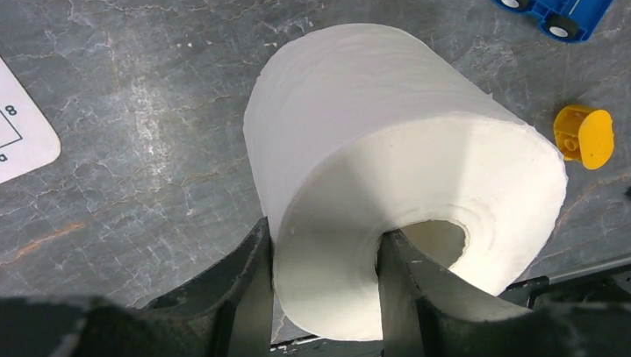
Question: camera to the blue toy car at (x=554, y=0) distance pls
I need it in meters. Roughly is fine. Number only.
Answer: 0.30

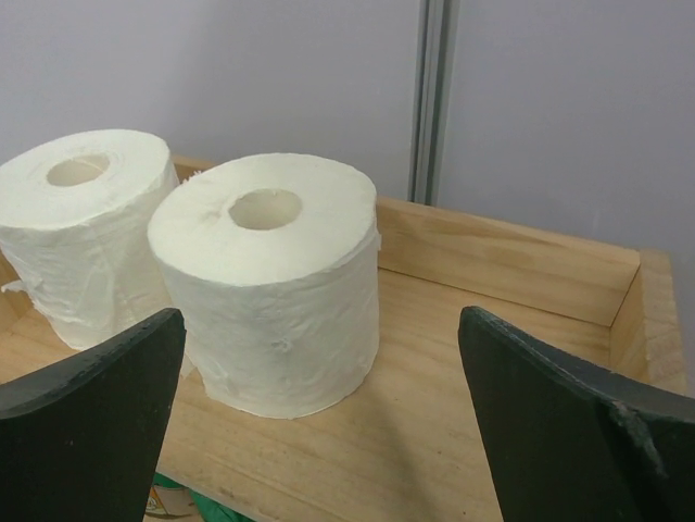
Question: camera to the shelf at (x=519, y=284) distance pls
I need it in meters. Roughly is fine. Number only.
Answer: 0.31

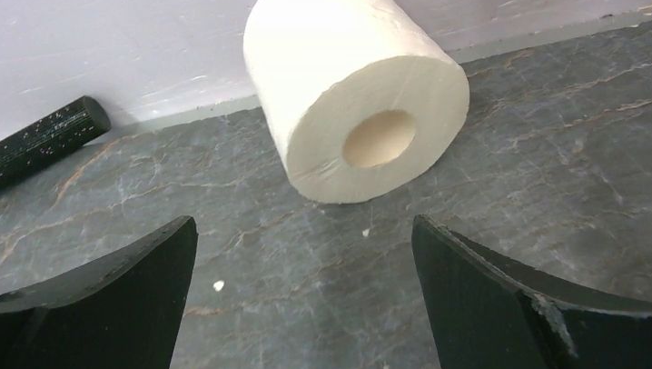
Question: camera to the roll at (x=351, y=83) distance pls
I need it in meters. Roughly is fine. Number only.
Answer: 0.17

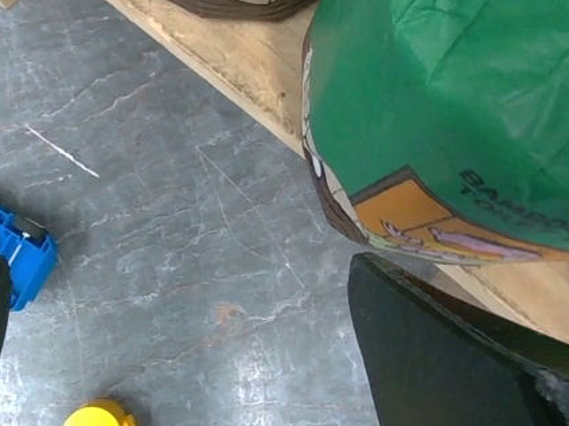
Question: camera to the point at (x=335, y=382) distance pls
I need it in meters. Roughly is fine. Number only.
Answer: 0.41

